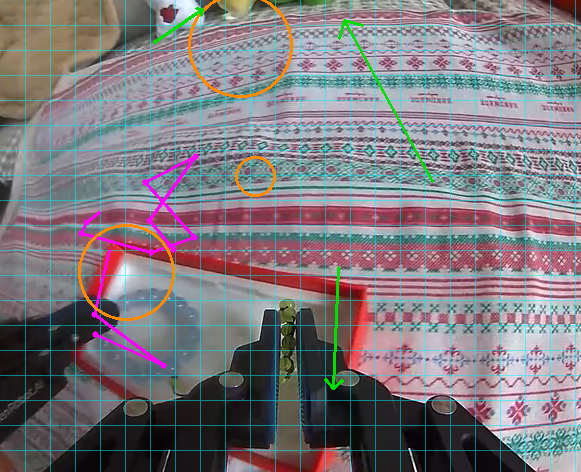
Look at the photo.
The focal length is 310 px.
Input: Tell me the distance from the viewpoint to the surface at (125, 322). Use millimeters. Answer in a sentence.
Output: It's 182 millimeters away.
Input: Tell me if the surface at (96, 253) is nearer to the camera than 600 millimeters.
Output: Yep.
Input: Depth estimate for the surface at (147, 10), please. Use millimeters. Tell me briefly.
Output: Somewhere near 505 millimeters.
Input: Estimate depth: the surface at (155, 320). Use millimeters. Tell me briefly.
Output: Somewhere near 176 millimeters.
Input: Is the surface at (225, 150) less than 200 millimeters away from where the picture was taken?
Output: Nope.
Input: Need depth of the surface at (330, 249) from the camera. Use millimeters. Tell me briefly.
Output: 212 millimeters or so.
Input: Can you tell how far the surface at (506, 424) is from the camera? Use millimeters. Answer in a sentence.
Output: It's 123 millimeters away.
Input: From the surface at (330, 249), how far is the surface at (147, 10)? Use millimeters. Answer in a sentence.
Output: That's roughly 685 millimeters.
